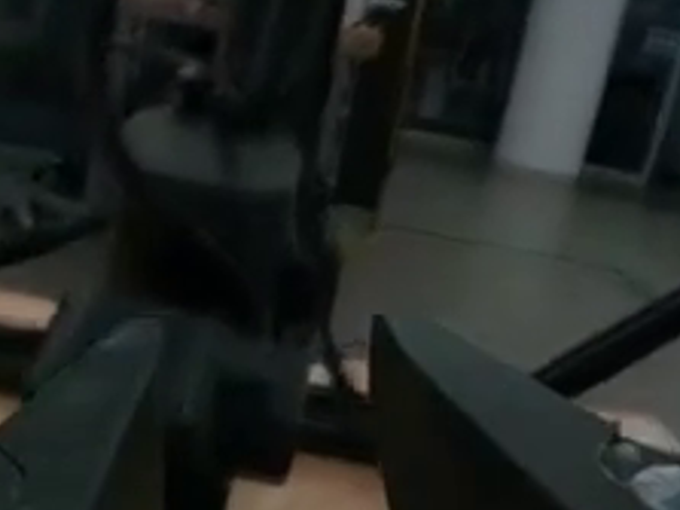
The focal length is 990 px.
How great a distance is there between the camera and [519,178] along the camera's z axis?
18.646 ft

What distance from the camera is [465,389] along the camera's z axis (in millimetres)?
90

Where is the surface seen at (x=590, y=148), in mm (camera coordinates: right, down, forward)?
(1361, -604, 5732)

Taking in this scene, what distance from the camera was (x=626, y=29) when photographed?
562.6 centimetres

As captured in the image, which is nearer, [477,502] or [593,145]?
[477,502]

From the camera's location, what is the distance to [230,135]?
32.3 centimetres

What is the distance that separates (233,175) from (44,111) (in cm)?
323.1

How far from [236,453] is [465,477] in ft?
0.576

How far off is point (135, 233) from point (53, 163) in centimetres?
334.7

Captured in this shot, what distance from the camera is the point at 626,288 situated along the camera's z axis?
4659mm

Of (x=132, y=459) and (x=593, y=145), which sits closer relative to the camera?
(x=132, y=459)

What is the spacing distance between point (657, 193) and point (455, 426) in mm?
5966

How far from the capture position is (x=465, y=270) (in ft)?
14.348

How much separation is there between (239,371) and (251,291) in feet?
0.156

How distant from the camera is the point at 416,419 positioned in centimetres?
9.8

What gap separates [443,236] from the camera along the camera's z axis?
4.790 metres

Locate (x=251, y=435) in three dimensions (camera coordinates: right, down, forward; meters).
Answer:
(-0.023, 0.046, 0.255)

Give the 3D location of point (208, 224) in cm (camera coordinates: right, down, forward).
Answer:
(-3.9, -0.9, 28.8)

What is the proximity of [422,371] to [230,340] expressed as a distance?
16.5cm

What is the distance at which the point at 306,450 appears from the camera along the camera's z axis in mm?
639
